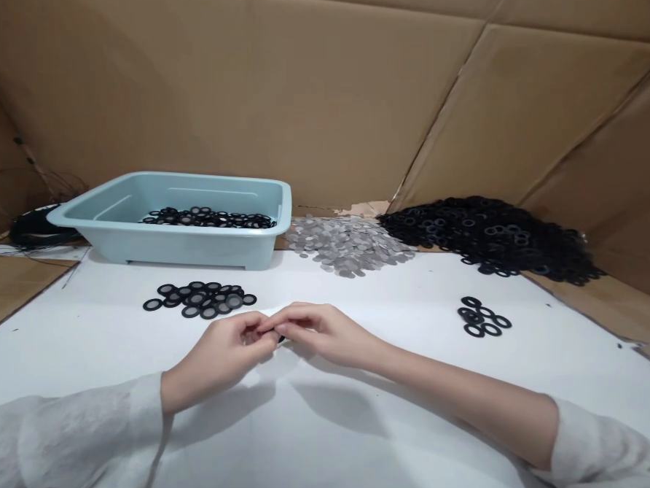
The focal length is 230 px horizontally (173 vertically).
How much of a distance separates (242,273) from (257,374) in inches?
7.40

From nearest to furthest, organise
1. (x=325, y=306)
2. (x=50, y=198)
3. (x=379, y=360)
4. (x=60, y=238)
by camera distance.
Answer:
(x=379, y=360) → (x=325, y=306) → (x=60, y=238) → (x=50, y=198)

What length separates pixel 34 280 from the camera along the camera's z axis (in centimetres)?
26.6

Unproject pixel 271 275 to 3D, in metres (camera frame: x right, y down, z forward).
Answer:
(-0.089, 0.070, 0.377)

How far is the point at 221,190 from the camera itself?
472 millimetres

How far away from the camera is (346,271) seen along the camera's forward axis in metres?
0.425

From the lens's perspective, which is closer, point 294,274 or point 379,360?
point 379,360

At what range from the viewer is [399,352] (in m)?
0.221

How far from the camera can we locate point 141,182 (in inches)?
15.66

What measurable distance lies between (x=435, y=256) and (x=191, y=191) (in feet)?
1.766

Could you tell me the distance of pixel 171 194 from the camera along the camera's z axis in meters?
0.443

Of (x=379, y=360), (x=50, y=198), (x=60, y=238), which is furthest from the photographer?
(x=50, y=198)

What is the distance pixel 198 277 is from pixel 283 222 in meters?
0.176

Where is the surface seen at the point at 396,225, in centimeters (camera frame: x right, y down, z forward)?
(16.0, -5.6, 57.6)

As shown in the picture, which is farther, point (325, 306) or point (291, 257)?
point (291, 257)

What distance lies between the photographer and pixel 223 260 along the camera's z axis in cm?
35.6

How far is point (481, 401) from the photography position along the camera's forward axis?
20.8 cm

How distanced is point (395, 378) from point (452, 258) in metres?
0.397

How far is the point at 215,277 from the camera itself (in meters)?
0.346

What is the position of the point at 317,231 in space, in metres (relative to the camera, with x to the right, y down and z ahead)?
(-0.018, -0.037, 0.504)

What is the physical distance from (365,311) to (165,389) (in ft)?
0.852

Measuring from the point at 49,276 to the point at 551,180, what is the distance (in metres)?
1.027

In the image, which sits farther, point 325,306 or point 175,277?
point 175,277
